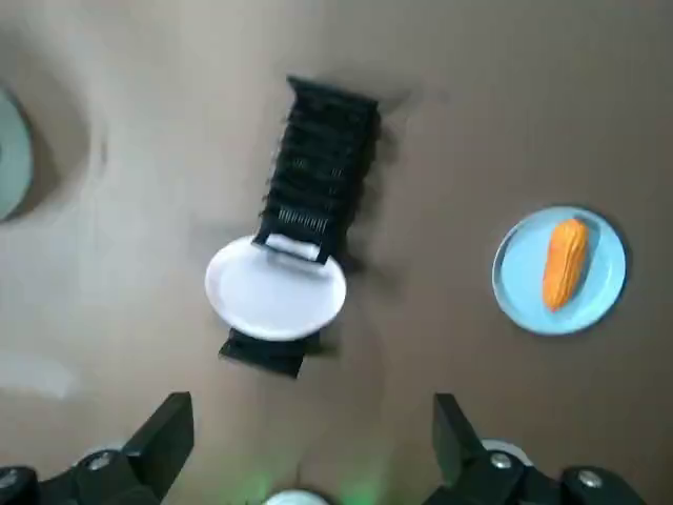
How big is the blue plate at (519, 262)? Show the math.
Actual size ≈ 18.5 cm
Edge pixels: (492, 271), (625, 271)
Size in pixels = 625 - 492 = 133 px
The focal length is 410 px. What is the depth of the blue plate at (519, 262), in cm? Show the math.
Depth = focal length × actual size / size in pixels = 410 × 18.5 / 133 = 57.0 cm
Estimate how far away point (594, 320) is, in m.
0.591
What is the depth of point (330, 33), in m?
0.561
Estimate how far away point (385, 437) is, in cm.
67.2
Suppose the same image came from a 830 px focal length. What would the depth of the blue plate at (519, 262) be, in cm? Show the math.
Depth = focal length × actual size / size in pixels = 830 × 18.5 / 133 = 115.5 cm
